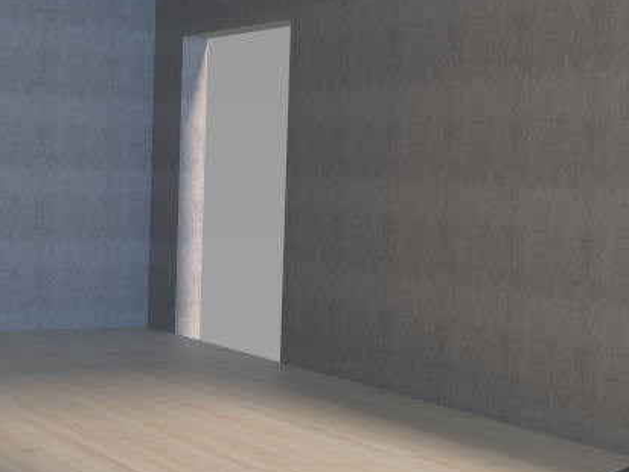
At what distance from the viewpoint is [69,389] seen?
22.6ft

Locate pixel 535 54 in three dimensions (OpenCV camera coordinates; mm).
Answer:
(1003, -829, 6229)

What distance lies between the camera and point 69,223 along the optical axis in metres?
9.38

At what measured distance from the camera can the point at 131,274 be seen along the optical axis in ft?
31.7

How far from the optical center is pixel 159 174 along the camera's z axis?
9.58 m

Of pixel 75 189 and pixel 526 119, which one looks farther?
pixel 75 189

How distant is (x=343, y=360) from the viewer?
24.8ft

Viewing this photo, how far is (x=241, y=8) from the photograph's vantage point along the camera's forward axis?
857 centimetres

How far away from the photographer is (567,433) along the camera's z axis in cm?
604

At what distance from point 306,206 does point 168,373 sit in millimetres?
1277

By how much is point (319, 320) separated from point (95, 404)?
5.69 ft

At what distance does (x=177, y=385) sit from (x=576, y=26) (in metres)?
2.77

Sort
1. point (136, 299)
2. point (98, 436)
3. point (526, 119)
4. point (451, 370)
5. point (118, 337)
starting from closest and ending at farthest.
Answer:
point (98, 436) → point (526, 119) → point (451, 370) → point (118, 337) → point (136, 299)

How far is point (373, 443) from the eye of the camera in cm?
578

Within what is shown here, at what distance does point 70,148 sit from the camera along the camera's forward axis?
936 cm

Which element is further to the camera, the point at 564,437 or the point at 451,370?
the point at 451,370

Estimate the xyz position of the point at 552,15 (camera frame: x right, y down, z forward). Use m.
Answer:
(1.06, -0.99, 6.14)

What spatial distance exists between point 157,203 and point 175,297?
28.6 inches

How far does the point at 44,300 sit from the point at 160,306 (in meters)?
0.82

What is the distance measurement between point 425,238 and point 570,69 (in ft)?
4.23

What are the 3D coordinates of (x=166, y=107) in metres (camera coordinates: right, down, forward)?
(-1.04, -0.91, 9.49)

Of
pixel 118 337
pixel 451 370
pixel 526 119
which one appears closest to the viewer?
pixel 526 119

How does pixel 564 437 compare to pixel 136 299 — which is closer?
pixel 564 437
